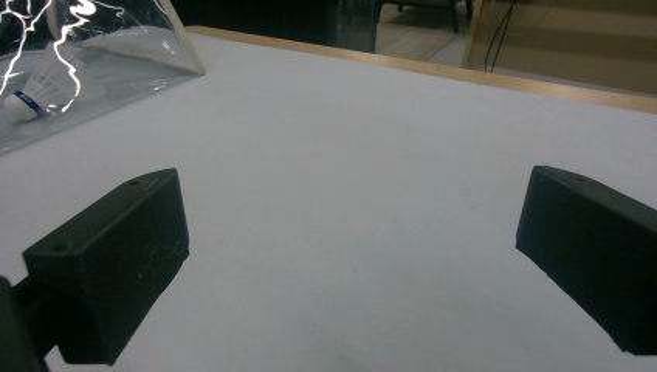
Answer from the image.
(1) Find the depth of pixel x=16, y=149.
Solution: 0.294 m.
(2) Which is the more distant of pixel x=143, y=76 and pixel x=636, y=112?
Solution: Pixel x=143, y=76.
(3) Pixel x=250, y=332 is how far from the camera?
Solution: 0.161 m.
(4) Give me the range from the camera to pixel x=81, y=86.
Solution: 0.397 m.
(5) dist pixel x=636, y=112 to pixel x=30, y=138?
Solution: 0.566 m.
